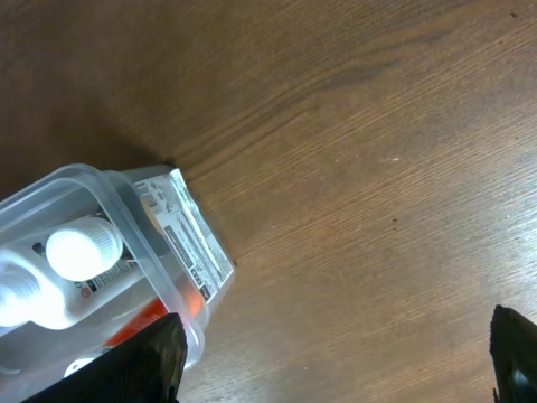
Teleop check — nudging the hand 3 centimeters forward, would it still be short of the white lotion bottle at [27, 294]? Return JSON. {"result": true}
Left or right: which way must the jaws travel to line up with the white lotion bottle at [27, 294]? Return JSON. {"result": "left"}
